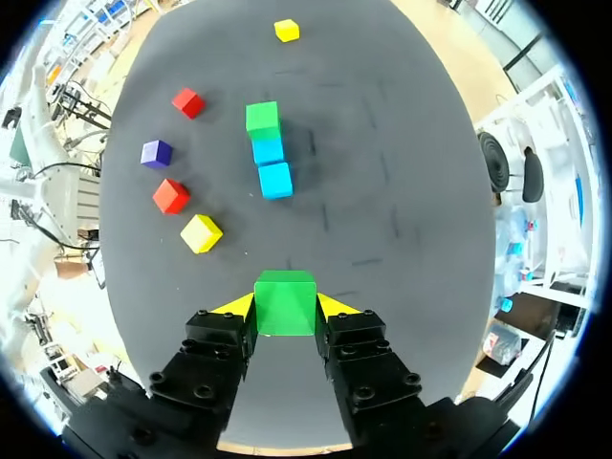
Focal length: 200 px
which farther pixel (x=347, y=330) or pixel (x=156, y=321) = pixel (x=156, y=321)
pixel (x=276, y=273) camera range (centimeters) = 11.3
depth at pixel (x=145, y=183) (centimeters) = 23.4
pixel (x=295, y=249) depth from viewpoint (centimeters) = 22.1
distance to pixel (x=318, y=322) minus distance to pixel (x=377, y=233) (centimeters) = -13.2
